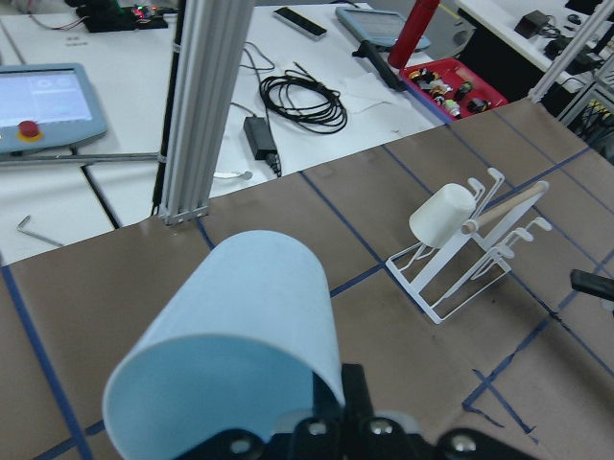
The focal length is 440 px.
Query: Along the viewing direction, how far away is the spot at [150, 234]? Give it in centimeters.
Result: 63.0 centimeters
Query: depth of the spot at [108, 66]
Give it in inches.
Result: 36.5 inches
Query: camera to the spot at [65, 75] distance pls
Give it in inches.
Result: 32.8 inches
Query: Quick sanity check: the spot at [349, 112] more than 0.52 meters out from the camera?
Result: Yes
